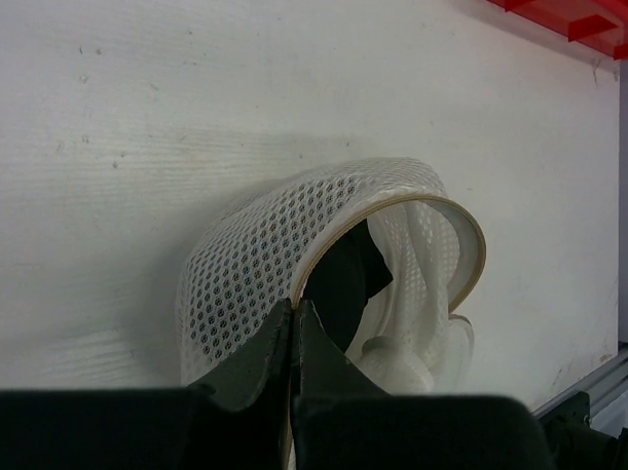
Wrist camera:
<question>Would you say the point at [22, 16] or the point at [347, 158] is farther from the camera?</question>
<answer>The point at [347, 158].</answer>
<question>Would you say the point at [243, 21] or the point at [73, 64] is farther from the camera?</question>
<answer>The point at [243, 21].</answer>
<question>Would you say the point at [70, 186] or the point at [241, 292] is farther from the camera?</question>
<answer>The point at [70, 186].</answer>
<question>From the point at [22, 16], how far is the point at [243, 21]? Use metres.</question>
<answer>About 0.116 meters.</answer>
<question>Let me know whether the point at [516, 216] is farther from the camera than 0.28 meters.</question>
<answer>Yes.</answer>
